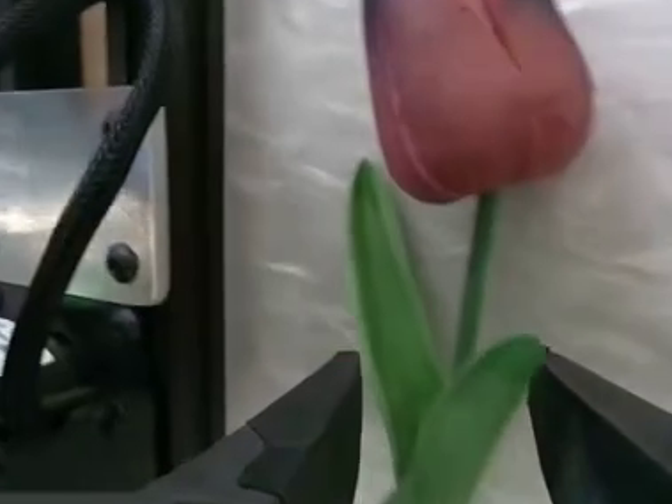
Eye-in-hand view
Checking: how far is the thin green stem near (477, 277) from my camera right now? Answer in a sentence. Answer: The thin green stem near (477, 277) lies at roughly 136 mm from the camera.
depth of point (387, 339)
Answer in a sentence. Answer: Relative to the camera, point (387, 339) sits at a depth of 136 mm.
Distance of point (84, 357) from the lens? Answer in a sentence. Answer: From the lens, point (84, 357) is about 145 mm away.
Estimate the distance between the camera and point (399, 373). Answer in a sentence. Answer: The distance between the camera and point (399, 373) comes out to 136 mm.
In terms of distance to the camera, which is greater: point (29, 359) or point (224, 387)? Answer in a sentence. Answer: Comparing how far point (29, 359) and point (224, 387) are from the camera, the farther is point (224, 387).
